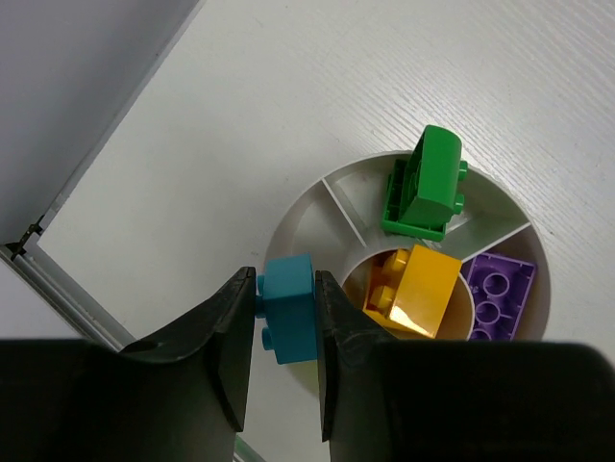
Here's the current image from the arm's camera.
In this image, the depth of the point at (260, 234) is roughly 0.30 m.
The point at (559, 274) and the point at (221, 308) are 0.27 m apart.
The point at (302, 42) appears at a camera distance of 0.28 m.
